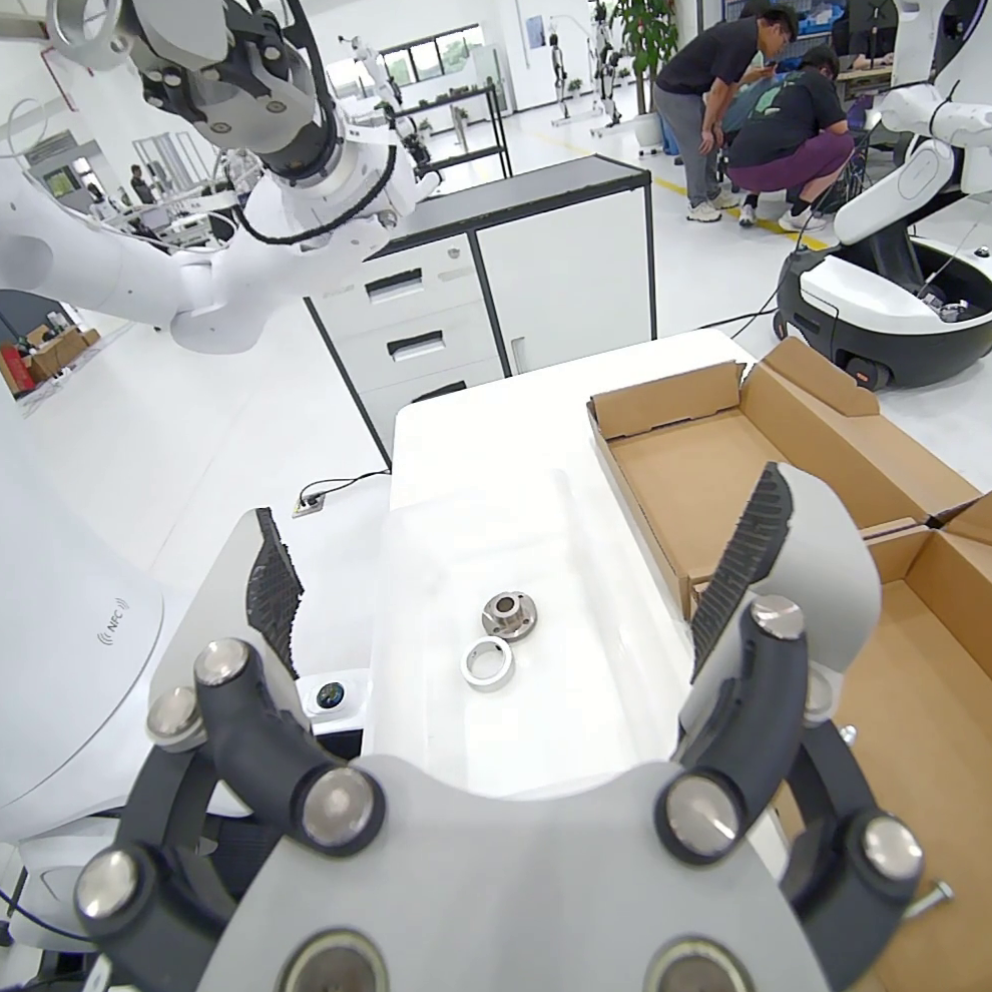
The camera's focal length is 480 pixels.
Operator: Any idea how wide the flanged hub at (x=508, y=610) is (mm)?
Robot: Close to 52 millimetres.
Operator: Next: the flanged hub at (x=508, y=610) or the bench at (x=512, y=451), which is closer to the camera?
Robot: The flanged hub.
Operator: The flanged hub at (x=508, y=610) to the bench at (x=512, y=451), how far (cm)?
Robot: Close to 28.1 centimetres.
